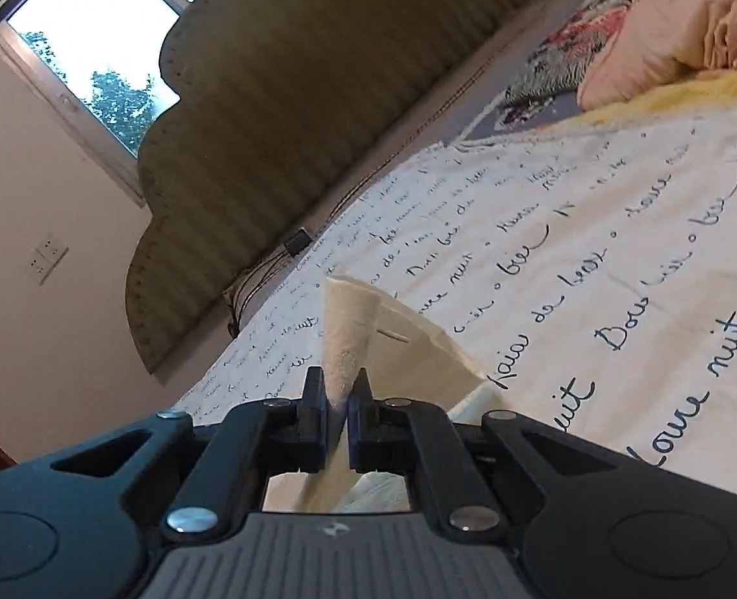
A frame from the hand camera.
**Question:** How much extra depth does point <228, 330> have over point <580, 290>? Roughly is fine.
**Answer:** 1.3 meters

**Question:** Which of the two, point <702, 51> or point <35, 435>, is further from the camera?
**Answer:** point <35, 435>

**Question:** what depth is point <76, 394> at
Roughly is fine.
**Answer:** 1.5 meters

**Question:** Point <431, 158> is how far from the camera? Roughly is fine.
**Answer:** 0.7 meters

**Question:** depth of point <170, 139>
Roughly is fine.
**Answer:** 1.4 meters

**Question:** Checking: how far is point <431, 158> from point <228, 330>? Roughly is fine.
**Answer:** 1.0 meters

